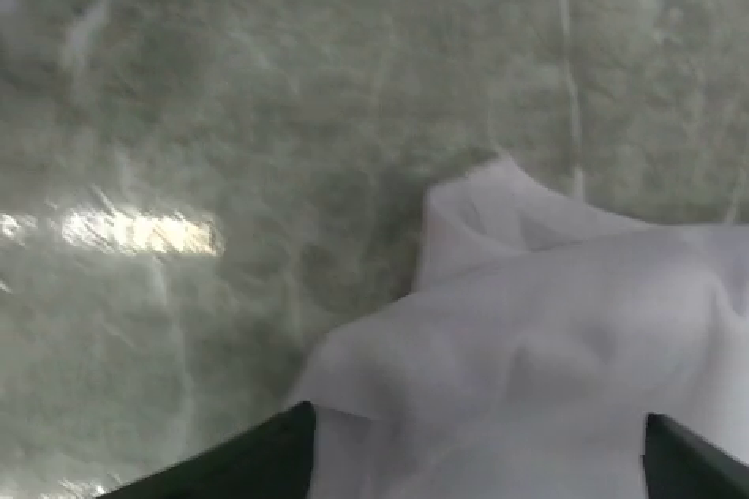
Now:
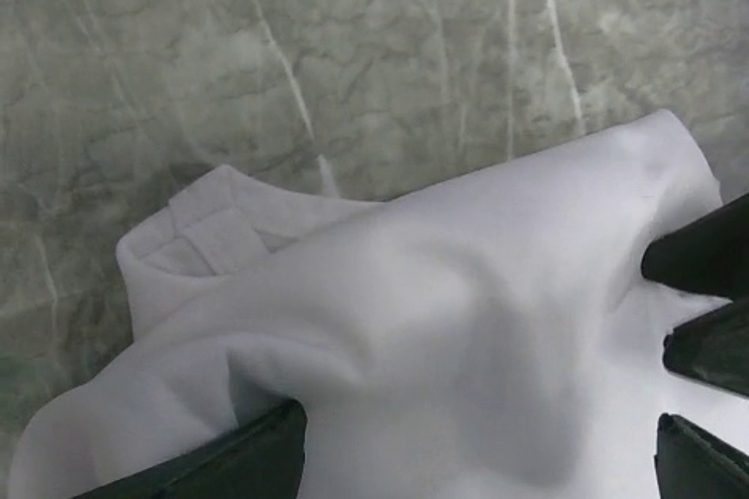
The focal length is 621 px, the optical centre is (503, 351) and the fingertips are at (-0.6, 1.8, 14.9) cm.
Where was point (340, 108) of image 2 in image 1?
[603, 134]
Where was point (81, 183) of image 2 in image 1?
[412, 146]
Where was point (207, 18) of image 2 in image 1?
[530, 49]
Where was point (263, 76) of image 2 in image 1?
[553, 98]
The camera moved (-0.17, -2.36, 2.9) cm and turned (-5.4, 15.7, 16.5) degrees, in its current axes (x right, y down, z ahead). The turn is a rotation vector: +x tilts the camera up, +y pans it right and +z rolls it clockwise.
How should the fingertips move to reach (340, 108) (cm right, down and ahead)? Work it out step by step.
Match in image 1: (603, 134)
Lens distortion: small
Corrected for the turn = (603, 134) rotated by (5.4, -15.7, -16.5) degrees = (357, 69)
Disparity in y = 69 - 108 = -39 px
Pixels from centre = 69 - 351 = -282 px
Depth = (focal length * move down - pixels from centre * move ahead) / disparity = (621 * (-2.36) - (-282) * 2.9) / (-39) = (-1465.56 - (-817.8)) / (-39) = -647.76 / (-39) = 16.6 cm
Right of the camera = (x - centre x) * depth / focal length = (340 - 503) * 16.6 / 621 = -4.4 cm
Down from the camera = (y - centre y) * depth / focal length = (108 - 351) * 16.6 / 621 = -6.5 cm
From the fingertips = (right, down, depth) - fingertips = (-4.4, -6.5, 16.6) - (-0.6, 1.8, 14.9) = (-3.8, -8.3, 1.7) cm
Is that point where the fingertips would close? no
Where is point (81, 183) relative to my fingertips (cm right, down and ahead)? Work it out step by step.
Match in image 1: (412, 146)
Lens distortion: too large to triangulate
Estimated depth ≈ 13.2 cm
Right of the camera = (x - centre x) * depth / focal length = (81 - 503) * 13.2 / 621 = -9.0 cm
Down from the camera = (y - centre y) * depth / focal length = (183 - 351) * 13.2 / 621 = -3.6 cm
From the fingertips = (right, down, depth) - fingertips = (-9.0, -3.6, 13.2) - (-0.6, 1.8, 14.9) = (-8.4, -5.4, -1.7) cm
Is that point where the fingertips would close? no
